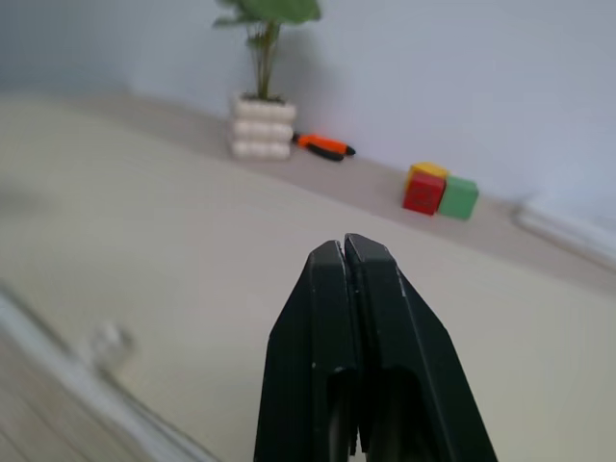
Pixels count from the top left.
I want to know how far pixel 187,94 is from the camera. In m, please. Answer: Around 0.748 m.
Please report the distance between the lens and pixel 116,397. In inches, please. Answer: Its depth is about 7.2 in.
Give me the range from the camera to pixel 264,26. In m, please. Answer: It's roughly 0.495 m from the lens.
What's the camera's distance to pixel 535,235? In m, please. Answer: Estimated at 0.456 m.
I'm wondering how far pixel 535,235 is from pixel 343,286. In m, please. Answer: My estimate is 0.471 m.
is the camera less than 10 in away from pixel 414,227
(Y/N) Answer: N.
